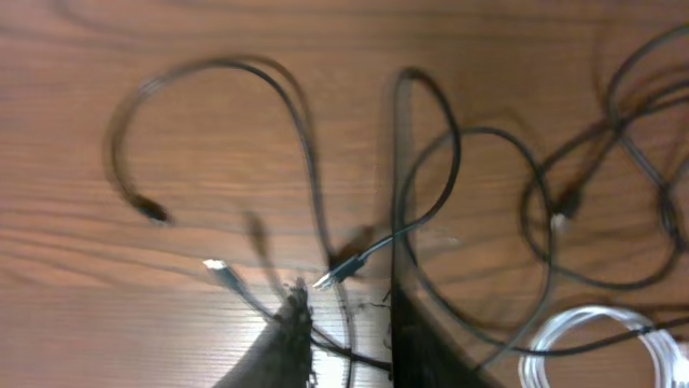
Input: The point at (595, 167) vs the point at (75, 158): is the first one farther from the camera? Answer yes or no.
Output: no
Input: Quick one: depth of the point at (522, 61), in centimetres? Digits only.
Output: 26.0
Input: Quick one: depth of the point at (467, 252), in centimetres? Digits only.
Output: 26.5
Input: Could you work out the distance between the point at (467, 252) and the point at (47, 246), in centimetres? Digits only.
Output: 35.4
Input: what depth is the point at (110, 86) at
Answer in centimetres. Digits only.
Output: 29.3
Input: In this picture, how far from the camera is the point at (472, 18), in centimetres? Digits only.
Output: 26.4
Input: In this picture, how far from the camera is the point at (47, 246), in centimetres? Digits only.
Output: 30.2
